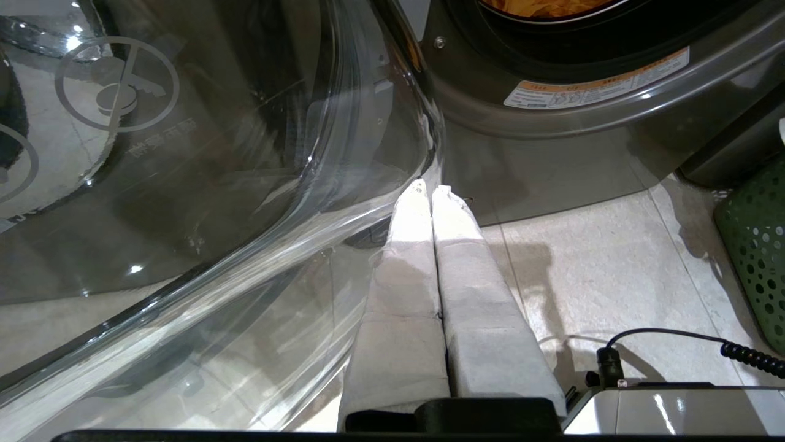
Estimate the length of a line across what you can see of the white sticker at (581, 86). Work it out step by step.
Actual size ≈ 25.3 cm
Endpoints: (503, 103), (686, 65)
Size in the image = √((686 − 503)² + (103 − 65)²) = 187 px
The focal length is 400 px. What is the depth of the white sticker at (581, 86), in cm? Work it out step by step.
Depth = focal length × actual size ÷ size in the image = 400 × 25.3 ÷ 187 = 54.1 cm
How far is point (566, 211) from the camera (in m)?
0.84
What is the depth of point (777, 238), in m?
0.68
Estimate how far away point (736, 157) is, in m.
0.76
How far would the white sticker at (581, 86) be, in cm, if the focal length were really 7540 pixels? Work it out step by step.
Depth = focal length × actual size ÷ size in the image = 7540 × 25.3 ÷ 187 = 1020.1 cm
